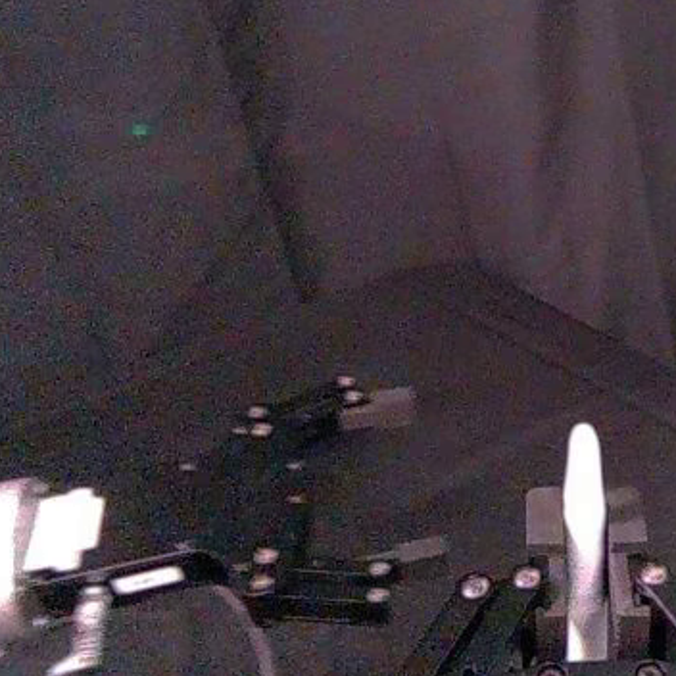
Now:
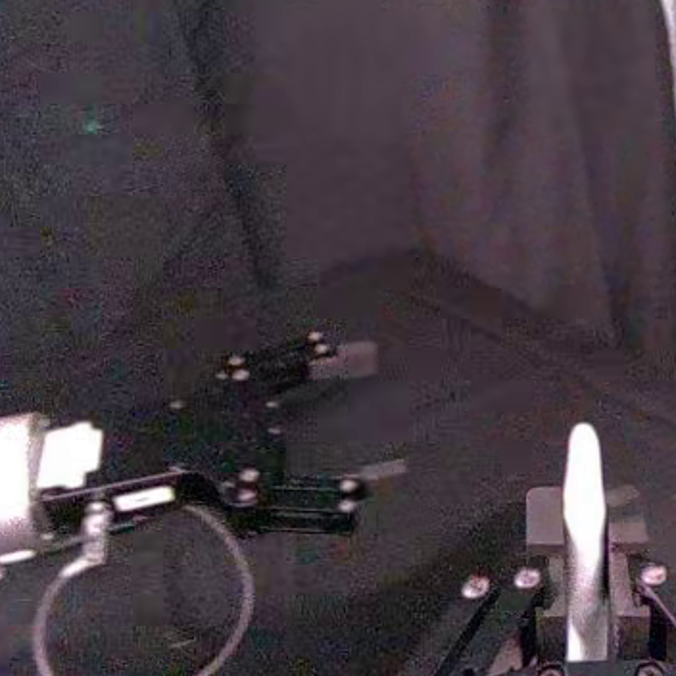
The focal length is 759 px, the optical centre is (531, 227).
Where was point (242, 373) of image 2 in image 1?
[264, 427]
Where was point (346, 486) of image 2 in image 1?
[377, 570]
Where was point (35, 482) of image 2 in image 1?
[22, 565]
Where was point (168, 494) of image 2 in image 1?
[175, 574]
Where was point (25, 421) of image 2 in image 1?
[17, 489]
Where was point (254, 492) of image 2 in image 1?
[271, 578]
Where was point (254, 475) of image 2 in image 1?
[272, 555]
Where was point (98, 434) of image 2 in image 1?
[99, 504]
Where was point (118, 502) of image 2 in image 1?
[117, 584]
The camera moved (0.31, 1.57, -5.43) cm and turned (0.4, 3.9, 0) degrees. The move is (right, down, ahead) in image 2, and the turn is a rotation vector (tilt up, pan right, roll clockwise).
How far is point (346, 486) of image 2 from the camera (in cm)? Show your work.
In image 1: (377, 570)
Lens distortion: small
Without the rotation = (377, 570) rotated by (-0.4, -3.9, 0) degrees = (322, 582)
Shift in y = 582 - 486 = 96 px
Pixels from centre = 582 - 227 = 355 px
Depth = (focal length * move down - pixels from centre * move ahead) / shift = (759 * 1.57 - 355 * (-5.43)) / 96 = (1191.63 - (-1927.65)) / 96 = 3119.28 / 96 = 32.5 cm
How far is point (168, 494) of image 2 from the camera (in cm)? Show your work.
In image 1: (175, 574)
Lens distortion: small
Without the rotation = (175, 574) rotated by (-0.4, -3.9, 0) degrees = (108, 593)
Shift in y = 593 - 494 = 99 px
Pixels from centre = 593 - 227 = 366 px
Depth = (focal length * move down - pixels from centre * move ahead) / shift = (759 * 1.57 - 366 * (-5.43)) / 99 = (1191.63 - (-1987.38)) / 99 = 3179.01 / 99 = 32.1 cm
